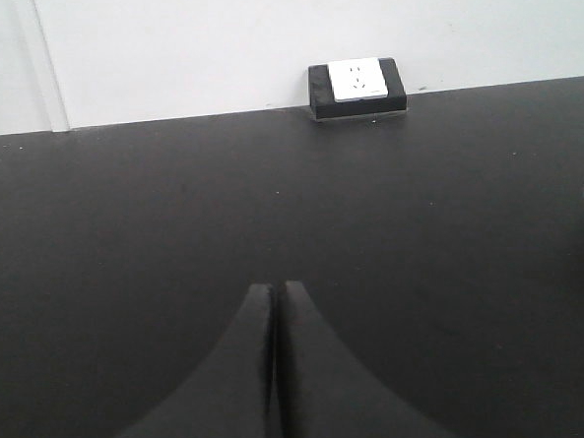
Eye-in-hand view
Between the spot at [460, 329] and the spot at [153, 434], the nearer to the camera turns out to be the spot at [153, 434].
Between the spot at [164, 365] and the spot at [530, 27], the nearer to the camera turns out to be the spot at [164, 365].
Between the spot at [251, 195] and the spot at [474, 339], the nearer to the camera turns out to be the spot at [474, 339].
The spot at [77, 306] has a depth from the camera of 387 millimeters.
The vector from the spot at [251, 195] to the spot at [530, 27] has a length of 611 millimeters.
The spot at [77, 306] and the spot at [164, 365] are 110 millimeters apart.
